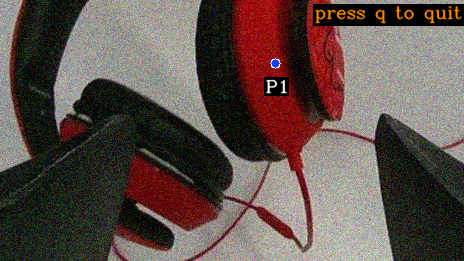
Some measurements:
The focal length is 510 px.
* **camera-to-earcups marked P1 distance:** 0.22 metres
